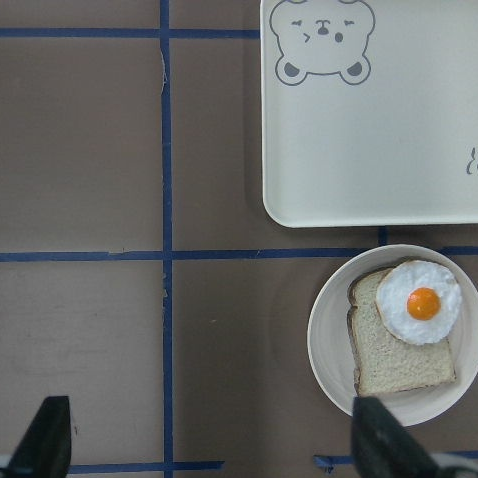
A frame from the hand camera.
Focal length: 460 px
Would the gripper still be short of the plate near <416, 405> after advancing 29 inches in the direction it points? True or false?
False

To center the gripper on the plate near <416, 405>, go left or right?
Right

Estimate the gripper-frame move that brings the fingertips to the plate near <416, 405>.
10.0 inches right, 6.3 inches down and 13.2 inches forward

